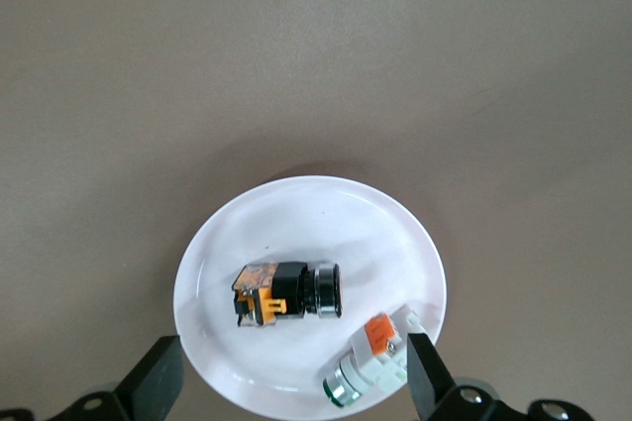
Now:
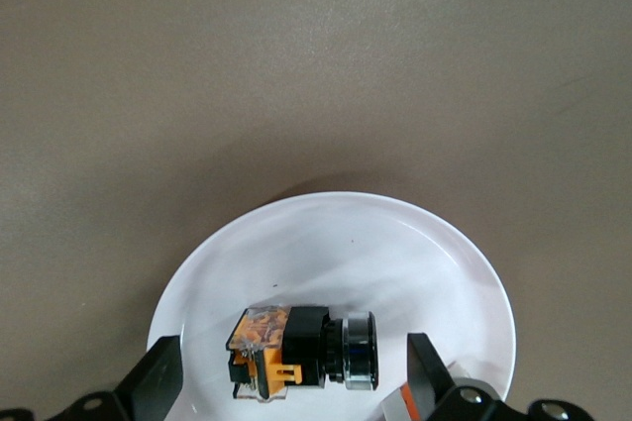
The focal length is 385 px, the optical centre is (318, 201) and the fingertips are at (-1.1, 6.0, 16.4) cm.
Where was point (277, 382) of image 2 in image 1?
[269, 313]
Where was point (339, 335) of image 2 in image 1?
[312, 279]
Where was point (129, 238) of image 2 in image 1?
[157, 214]
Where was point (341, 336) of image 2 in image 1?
[313, 279]
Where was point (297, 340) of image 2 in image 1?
[282, 283]
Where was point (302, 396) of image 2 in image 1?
[287, 323]
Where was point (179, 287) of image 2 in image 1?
[195, 251]
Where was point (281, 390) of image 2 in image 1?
[272, 319]
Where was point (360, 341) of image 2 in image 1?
[327, 283]
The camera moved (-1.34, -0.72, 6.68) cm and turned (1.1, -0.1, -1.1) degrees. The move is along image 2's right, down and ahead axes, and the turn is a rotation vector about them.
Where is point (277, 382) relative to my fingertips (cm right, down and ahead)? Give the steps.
Same point in image 1: (269, 313)
Lens distortion: small
Corrected for the turn = (269, 313) rotated by (-1.1, 0.1, 1.1) degrees = (267, 320)
Parallax in y = 320 − 382 = -62 px
Pixels from centre = 320 − 201 = 119 px
Depth = (focal length × move down − pixels from centre × move ahead) / parallax = (385 × (-0.72) − 119 × 6.68) / (-62) = (-277.2 − 794.92) / (-62) = -1072.12 / (-62) = 17.3 cm
Right of the camera = (x − centre x) × depth / focal length = (277 − 318) × 17.3 / 385 = -1.8 cm
Down from the camera = (y − centre y) × depth / focal length = (382 − 201) × 17.3 / 385 = 8.1 cm
From the fingertips = (right, down, depth) − fingertips = (-1.8, 8.1, 17.3) − (-1.1, 6.0, 16.4) = (-0.7, 2.1, 0.9) cm
Between the fingers? no
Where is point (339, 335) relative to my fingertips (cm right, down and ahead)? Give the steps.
Same point in image 1: (312, 279)
Lens distortion: small
Corrected for the turn = (312, 279) rotated by (-1.1, 0.1, 1.1) degrees = (311, 287)
Parallax in y = 287 − 335 = -48 px
Pixels from centre = 287 − 201 = 86 px
Depth = (focal length × move down − pixels from centre × move ahead) / parallax = (385 × (-0.72) − 86 × 6.68) / (-48) = (-277.2 − 574.48) / (-48) = -851.68 / (-48) = 17.7 cm
Right of the camera = (x − centre x) × depth / focal length = (339 − 318) × 17.7 / 385 = 1.0 cm
Down from the camera = (y − centre y) × depth / focal length = (335 − 201) × 17.7 / 385 = 6.2 cm
From the fingertips = (right, down, depth) − fingertips = (1.0, 6.2, 17.7) − (-1.1, 6.0, 16.4) = (2.1, 0.2, 1.3) cm
Between the fingers? maybe
